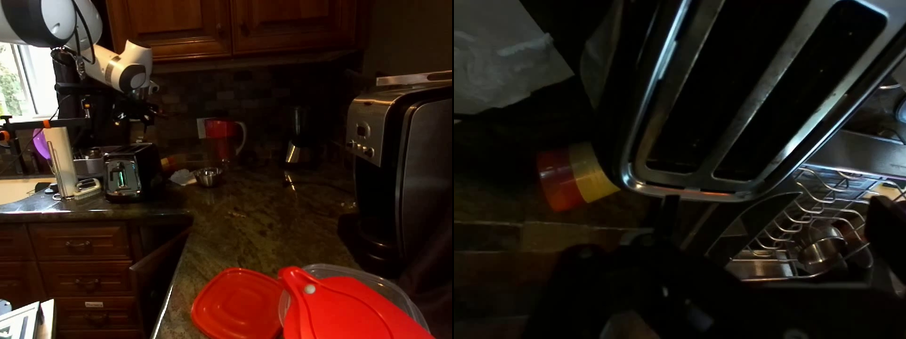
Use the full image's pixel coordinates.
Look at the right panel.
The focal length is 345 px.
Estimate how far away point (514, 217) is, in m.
0.518
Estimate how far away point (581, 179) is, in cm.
41.7
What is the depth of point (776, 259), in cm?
62.3
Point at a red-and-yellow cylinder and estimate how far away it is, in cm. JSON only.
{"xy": [573, 178], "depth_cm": 41.5}
